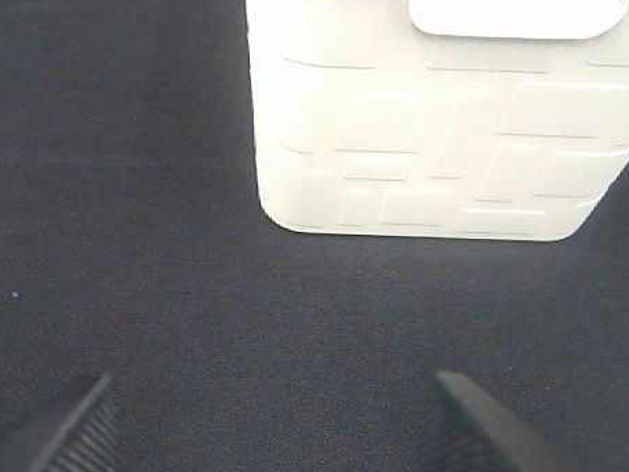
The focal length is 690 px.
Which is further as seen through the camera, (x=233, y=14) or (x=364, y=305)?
(x=233, y=14)

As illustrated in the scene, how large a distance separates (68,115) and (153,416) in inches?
9.95

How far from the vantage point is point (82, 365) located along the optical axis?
374 millimetres

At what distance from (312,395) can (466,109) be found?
170mm

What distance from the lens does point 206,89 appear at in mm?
534

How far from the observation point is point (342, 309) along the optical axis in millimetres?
413

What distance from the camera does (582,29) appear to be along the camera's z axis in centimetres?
30.9

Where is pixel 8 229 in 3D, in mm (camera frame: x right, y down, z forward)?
(-194, -4, 429)

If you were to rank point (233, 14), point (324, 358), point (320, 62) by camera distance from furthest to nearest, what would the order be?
point (233, 14), point (324, 358), point (320, 62)

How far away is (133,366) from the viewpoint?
14.83 inches

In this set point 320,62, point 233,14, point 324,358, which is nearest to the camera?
point 320,62

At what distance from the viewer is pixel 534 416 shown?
38.0 centimetres

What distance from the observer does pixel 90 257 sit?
1.384ft

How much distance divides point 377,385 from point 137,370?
13.3cm

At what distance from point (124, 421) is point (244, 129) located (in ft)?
0.779

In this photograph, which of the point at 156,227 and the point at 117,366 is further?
the point at 156,227

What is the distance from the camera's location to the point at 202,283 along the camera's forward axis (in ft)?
1.366

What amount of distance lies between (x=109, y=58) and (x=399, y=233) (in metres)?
0.280

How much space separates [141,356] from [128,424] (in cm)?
4.0

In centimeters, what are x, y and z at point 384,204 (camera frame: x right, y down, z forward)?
(4.2, -1.9, 41.9)

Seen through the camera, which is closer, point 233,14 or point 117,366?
point 117,366

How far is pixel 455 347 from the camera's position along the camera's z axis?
1.322 ft

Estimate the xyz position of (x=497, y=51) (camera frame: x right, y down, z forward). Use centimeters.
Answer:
(8.3, -8.5, 32.6)
